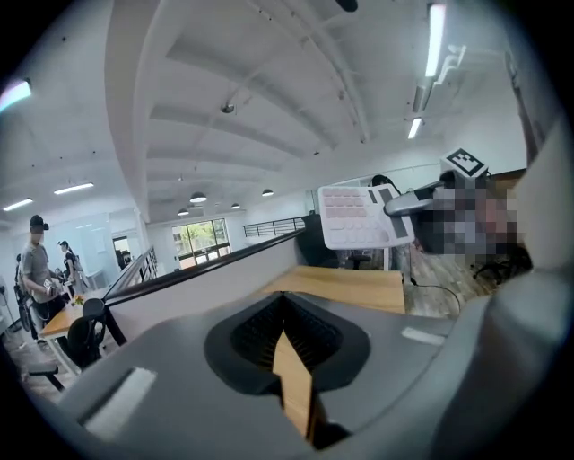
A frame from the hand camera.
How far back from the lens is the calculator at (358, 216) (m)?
0.20 meters
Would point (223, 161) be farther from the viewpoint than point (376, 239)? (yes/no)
yes
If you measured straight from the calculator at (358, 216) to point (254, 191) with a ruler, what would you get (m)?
6.96 meters
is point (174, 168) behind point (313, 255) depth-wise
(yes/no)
yes
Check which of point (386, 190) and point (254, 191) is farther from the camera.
point (254, 191)
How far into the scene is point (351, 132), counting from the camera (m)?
3.77 meters
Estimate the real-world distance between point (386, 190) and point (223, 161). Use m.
5.01 meters
